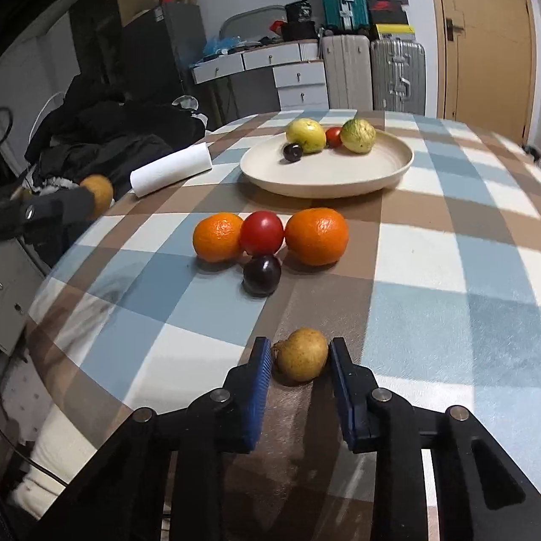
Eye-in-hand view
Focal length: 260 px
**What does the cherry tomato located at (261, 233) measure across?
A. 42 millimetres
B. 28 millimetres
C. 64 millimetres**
B.

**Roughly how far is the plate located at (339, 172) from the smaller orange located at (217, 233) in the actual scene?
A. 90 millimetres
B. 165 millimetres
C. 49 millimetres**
B.

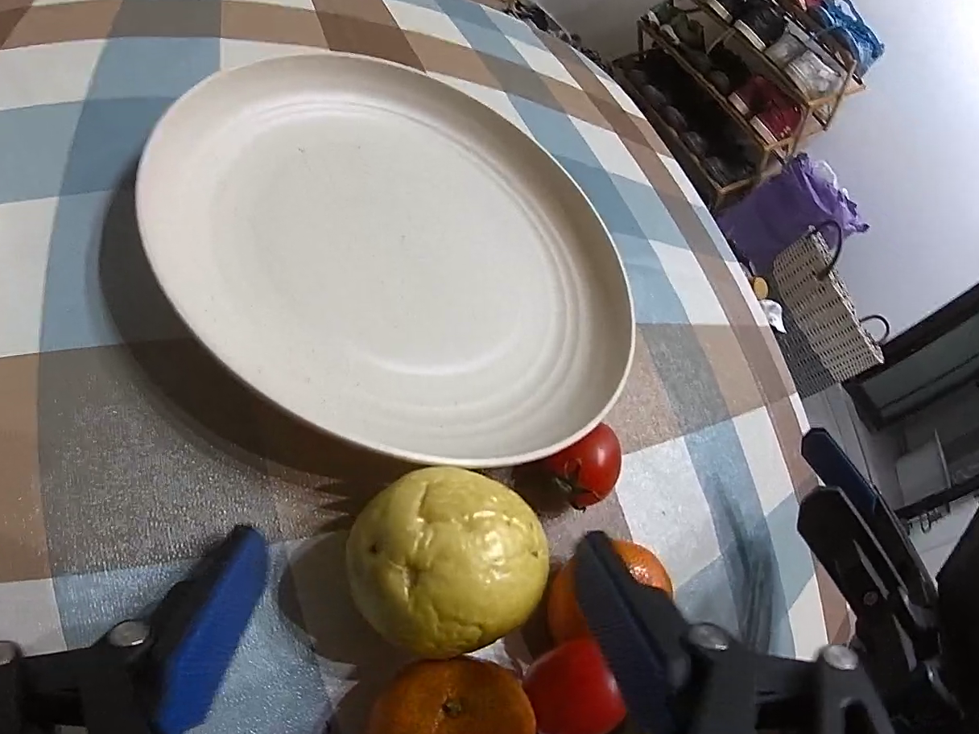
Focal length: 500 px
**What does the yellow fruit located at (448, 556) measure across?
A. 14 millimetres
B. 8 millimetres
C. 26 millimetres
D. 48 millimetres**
D.

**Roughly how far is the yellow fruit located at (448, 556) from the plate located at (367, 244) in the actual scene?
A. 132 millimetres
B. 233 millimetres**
A.

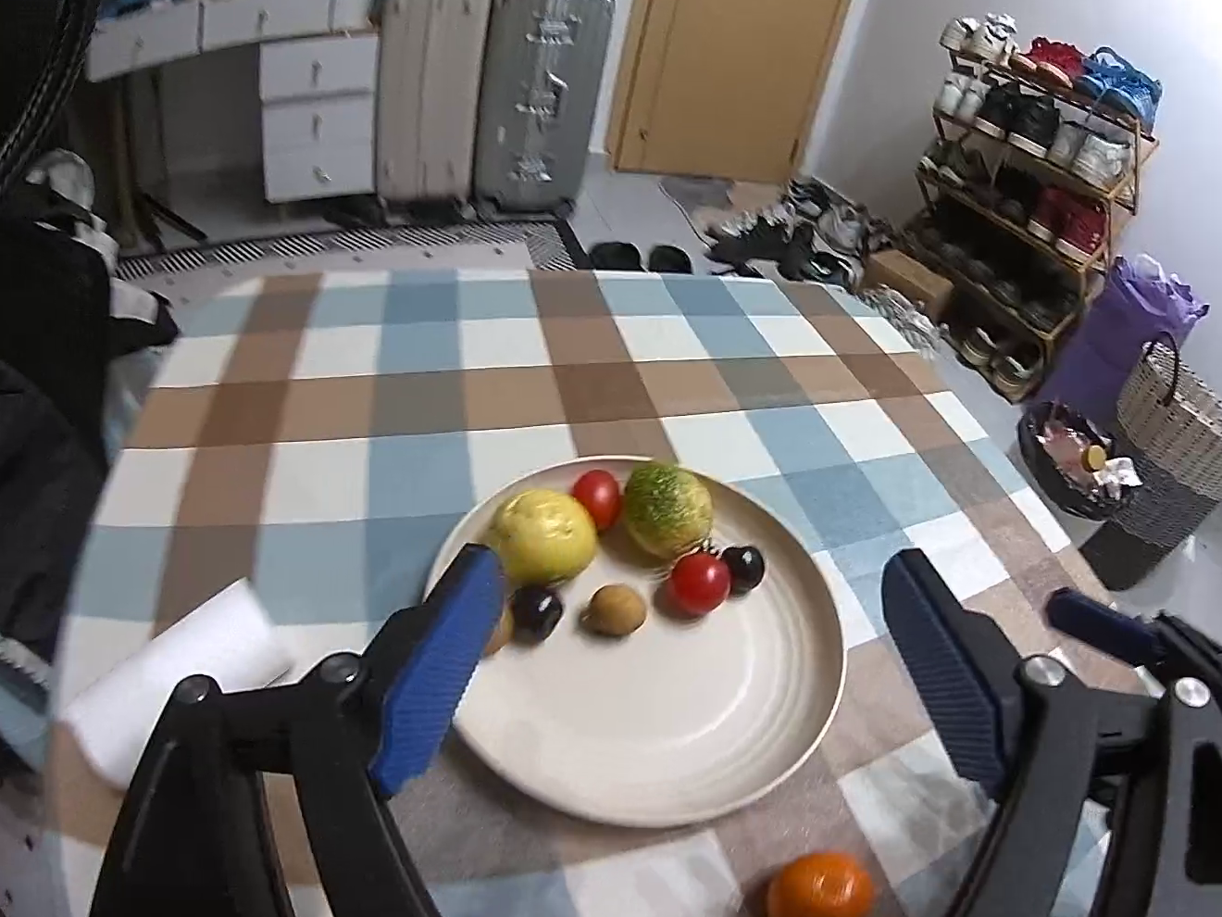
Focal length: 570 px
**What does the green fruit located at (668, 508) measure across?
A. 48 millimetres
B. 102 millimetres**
A.

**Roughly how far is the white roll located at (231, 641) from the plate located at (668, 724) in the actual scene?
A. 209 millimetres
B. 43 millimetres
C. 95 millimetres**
A.

